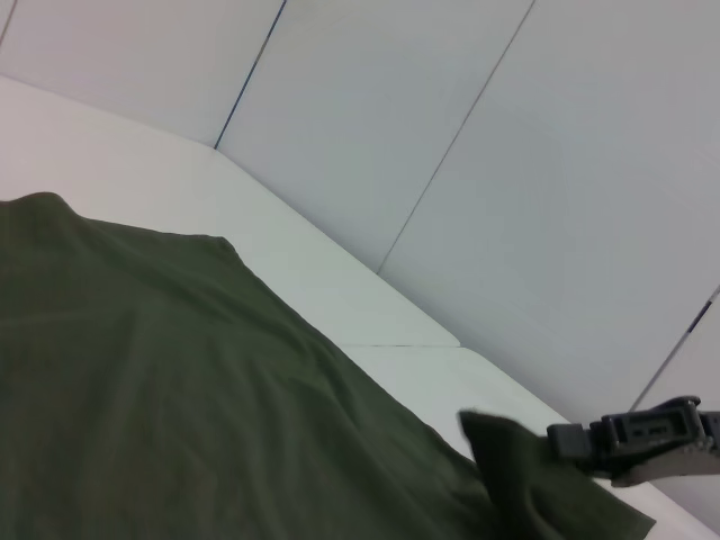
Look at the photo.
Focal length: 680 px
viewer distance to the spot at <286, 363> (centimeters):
54.1
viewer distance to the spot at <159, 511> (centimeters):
32.4
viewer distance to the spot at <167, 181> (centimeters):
85.2
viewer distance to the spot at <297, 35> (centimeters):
111.5
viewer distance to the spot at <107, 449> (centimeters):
34.3
